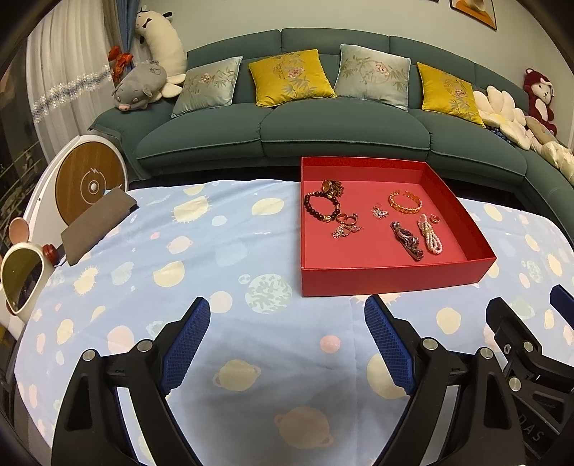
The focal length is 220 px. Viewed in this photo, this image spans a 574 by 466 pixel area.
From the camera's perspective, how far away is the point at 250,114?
34.50 inches

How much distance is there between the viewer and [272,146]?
0.83m

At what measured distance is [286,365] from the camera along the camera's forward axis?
0.18 metres

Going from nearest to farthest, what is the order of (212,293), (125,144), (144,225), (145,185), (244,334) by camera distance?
(244,334) → (212,293) → (144,225) → (125,144) → (145,185)

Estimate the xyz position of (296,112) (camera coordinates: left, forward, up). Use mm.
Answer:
(-33, 830, 543)

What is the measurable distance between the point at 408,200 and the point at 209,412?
40.2 centimetres

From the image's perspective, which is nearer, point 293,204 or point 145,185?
point 293,204

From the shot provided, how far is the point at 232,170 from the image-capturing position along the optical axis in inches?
42.83

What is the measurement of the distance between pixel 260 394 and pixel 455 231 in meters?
0.33

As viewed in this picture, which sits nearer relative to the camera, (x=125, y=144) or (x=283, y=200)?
(x=283, y=200)

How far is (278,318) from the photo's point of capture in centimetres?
21.6

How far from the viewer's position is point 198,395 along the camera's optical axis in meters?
0.16

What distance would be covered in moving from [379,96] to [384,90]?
0.177 ft

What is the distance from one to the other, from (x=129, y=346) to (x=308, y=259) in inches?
9.62

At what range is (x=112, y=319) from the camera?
0.691ft

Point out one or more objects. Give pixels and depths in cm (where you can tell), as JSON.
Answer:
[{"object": "silver watch", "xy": [408, 239], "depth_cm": 26.3}, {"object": "small mirror", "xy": [21, 279]}, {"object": "wooden disc", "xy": [89, 182]}, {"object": "green sofa", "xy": [323, 133], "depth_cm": 76.8}, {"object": "gold bangle", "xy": [405, 203]}, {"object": "pearl bracelet", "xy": [429, 239]}]

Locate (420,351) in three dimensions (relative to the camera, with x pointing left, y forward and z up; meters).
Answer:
(-0.046, 0.061, -0.039)

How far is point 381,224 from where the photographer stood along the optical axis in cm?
30.1
